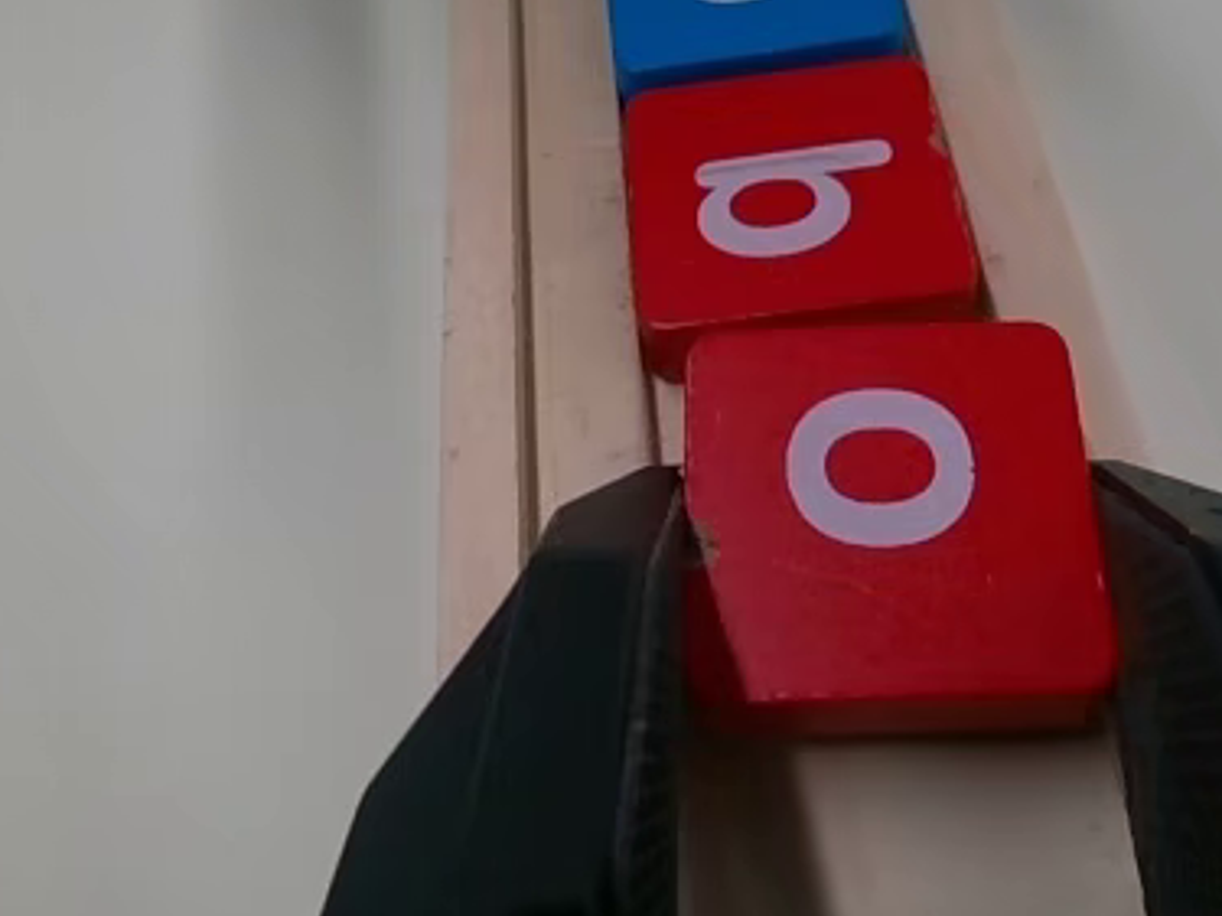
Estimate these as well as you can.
Depth of the red letter block at pixel column 884, row 477 from the viewer? Tell me briefly. -> Roughly 9.7 centimetres.
The red letter block at pixel column 884, row 477 — how wide is it in reality? Tell me briefly. -> Around 2.9 centimetres, I'd say.
